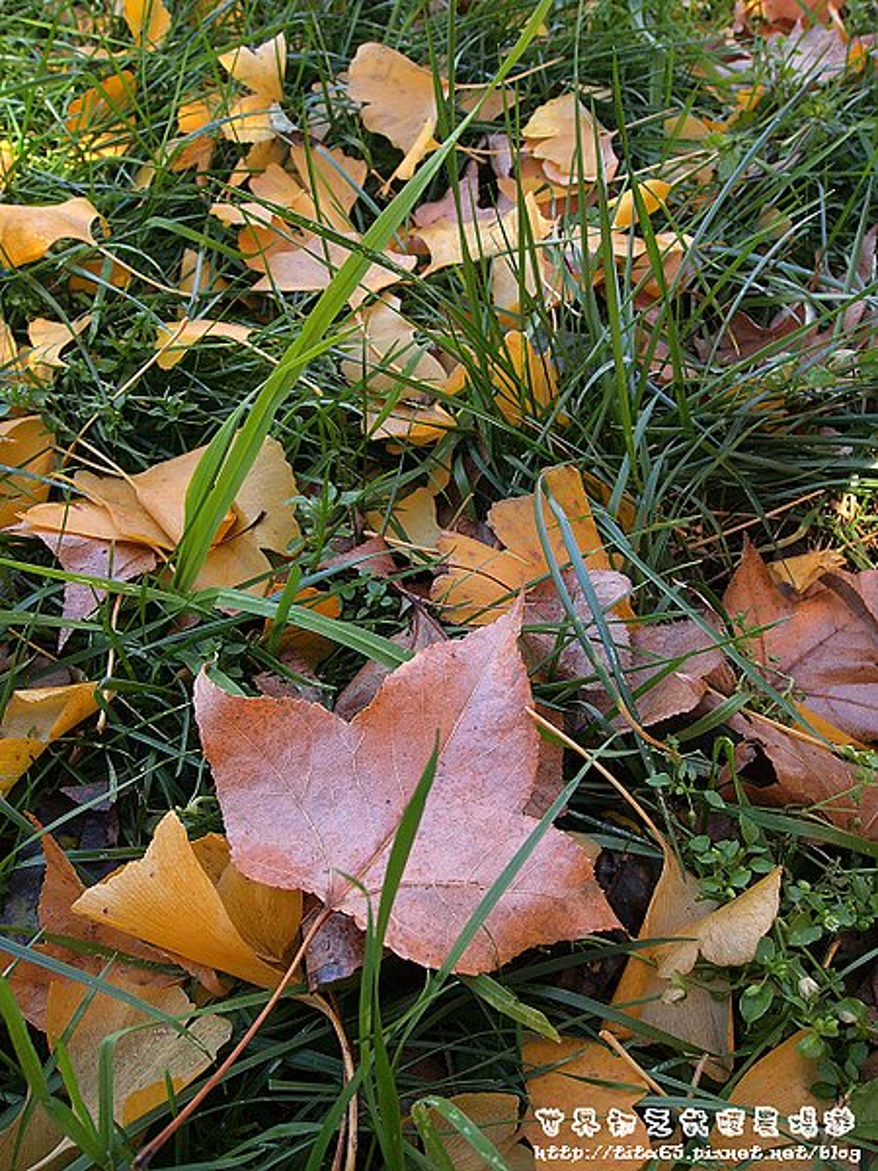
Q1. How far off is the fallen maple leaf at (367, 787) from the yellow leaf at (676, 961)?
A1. 91mm.

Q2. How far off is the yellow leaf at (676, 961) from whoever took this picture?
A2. 438mm.

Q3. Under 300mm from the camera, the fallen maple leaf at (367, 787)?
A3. No.

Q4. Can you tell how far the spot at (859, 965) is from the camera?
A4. 441mm.

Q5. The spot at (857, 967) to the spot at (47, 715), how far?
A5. 231mm.

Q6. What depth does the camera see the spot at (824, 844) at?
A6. 467mm.

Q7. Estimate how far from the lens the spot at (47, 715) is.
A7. 485mm.

